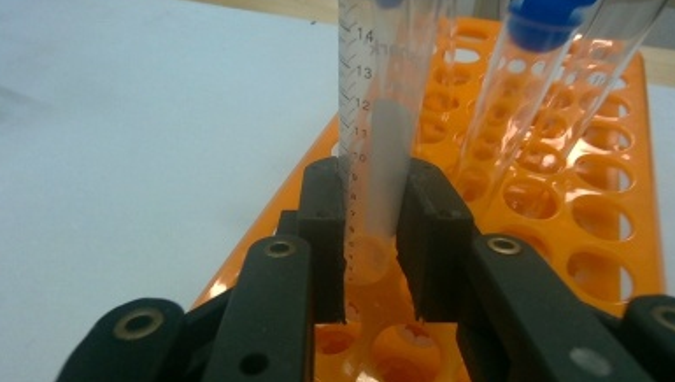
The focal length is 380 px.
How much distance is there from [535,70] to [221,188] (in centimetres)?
17.0

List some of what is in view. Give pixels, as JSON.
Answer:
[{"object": "clear graduated tube", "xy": [374, 116]}]

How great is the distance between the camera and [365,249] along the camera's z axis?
95mm

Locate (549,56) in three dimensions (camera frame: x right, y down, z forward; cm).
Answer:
(4.4, -2.8, 7.8)

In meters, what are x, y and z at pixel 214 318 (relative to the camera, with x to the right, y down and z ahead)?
(-0.022, 0.023, 0.068)

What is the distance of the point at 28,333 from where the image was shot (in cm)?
16.0

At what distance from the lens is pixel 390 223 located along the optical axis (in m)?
0.093

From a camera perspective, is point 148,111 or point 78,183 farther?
point 148,111

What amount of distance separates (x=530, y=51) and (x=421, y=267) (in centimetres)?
5.0

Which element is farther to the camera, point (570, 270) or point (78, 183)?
point (78, 183)

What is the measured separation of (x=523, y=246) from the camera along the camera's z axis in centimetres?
7.3

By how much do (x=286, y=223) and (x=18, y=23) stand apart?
444mm

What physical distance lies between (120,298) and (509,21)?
0.593ft

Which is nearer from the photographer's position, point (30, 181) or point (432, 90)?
point (432, 90)

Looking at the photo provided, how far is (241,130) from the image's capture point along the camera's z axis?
0.801 feet

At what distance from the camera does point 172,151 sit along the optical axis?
0.235m

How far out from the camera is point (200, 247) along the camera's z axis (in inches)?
7.28

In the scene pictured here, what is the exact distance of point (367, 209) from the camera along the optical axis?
8.8 centimetres
